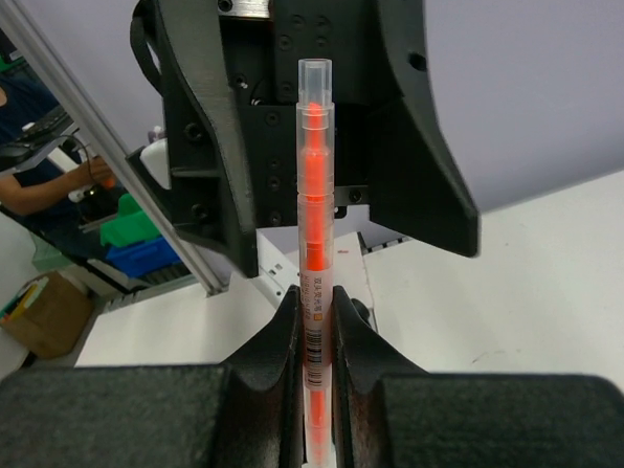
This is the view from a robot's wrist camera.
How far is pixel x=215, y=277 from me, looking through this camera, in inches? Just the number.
31.6

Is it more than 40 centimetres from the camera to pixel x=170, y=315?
yes

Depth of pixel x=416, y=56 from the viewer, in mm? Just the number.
157

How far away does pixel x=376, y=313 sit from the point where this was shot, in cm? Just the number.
63.8

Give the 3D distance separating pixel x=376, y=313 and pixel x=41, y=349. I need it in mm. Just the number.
2174

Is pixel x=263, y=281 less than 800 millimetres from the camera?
yes

